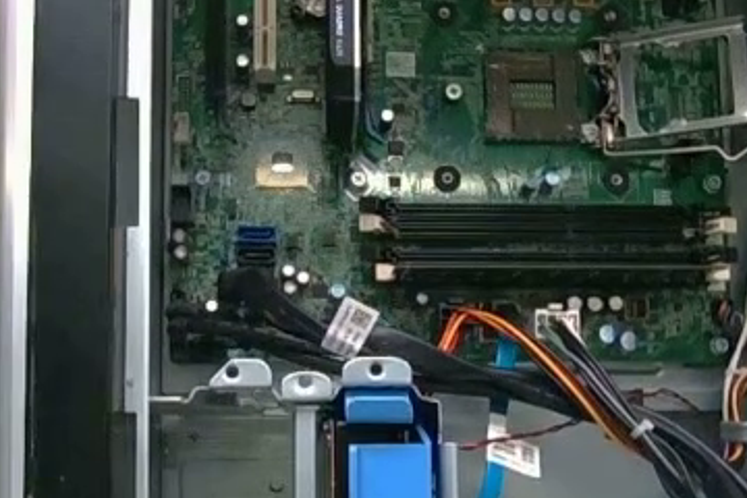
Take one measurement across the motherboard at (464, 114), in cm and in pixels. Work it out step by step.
Actual size ≈ 23.8 cm
Edge pixels: (173, 114), (718, 114)
Size in pixels = 718 - 173 = 545 px
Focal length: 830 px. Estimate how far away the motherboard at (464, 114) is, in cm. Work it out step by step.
Distance = focal length × actual size / size in pixels = 830 × 23.8 / 545 = 36.2 cm
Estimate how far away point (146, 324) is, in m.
0.20
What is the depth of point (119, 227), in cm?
19.5
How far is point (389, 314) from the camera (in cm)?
34.8
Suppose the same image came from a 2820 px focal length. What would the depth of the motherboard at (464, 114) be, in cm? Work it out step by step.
Distance = focal length × actual size / size in pixels = 2820 × 23.8 / 545 = 123.1 cm
